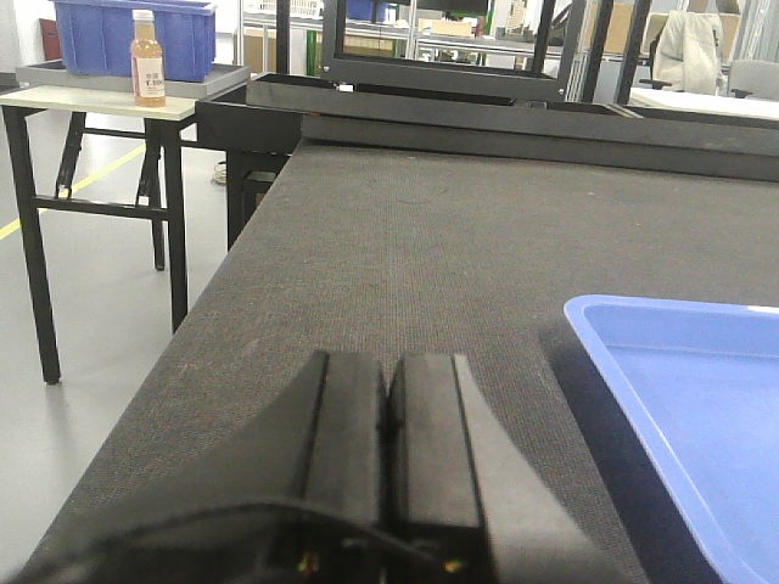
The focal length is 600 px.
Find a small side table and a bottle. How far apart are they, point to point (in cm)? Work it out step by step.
Small side table: pixel (99, 102), depth ≈ 120.6 cm
Bottle: pixel (147, 55), depth ≈ 119.1 cm
Offset across the image ≈ 13.6 cm
Depth offset = 120.6 − 119.1 = 1.5 cm
Total distance = √(offset across the image² + depth offset²) = √(13.6² + 1.5²) = 13.7 cm
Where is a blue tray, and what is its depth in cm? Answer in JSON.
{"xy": [694, 415], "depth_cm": 36.1}
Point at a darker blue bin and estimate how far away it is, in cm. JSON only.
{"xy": [97, 41], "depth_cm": 130.3}
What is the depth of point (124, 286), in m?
2.04
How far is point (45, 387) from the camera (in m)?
1.51
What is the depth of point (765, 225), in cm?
74.3
